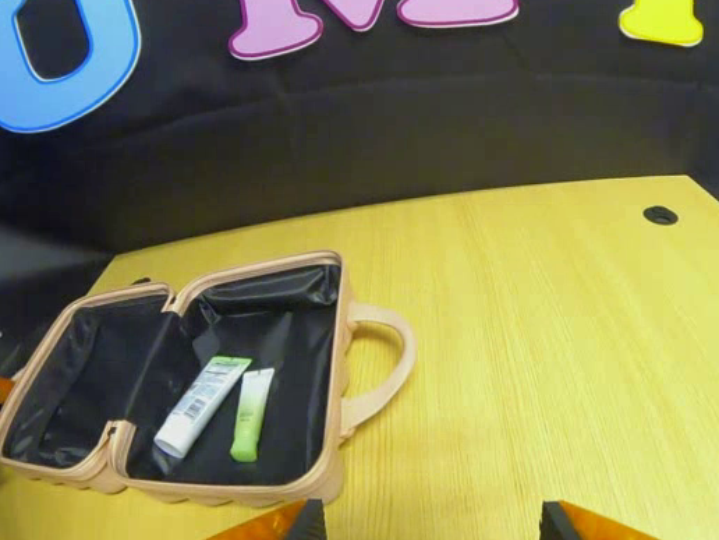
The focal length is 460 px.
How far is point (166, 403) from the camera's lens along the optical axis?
0.435 metres

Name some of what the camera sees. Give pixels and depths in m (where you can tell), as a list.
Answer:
- pink suitcase (181, 480)
- yellow table (641, 390): 0.350 m
- green tube (248, 415): 0.413 m

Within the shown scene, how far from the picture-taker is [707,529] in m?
0.214

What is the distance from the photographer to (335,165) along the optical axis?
0.645 metres

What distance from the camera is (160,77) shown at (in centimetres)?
50.6

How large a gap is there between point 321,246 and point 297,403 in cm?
32.2

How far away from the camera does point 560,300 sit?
0.478 metres

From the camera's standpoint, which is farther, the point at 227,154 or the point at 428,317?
the point at 227,154

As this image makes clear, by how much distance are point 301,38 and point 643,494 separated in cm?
64.6

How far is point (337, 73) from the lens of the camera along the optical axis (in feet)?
1.736

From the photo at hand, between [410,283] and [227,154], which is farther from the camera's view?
[227,154]

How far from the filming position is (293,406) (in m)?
0.420

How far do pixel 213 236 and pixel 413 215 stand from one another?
35.7 cm

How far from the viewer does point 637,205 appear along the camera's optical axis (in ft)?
1.995

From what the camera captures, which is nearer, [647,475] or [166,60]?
[647,475]

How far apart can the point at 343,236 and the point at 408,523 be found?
0.485 metres

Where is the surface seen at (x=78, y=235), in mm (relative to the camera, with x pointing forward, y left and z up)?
(716, 524, 88)

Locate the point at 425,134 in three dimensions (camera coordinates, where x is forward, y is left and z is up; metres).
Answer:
(0.608, -0.088, 0.219)
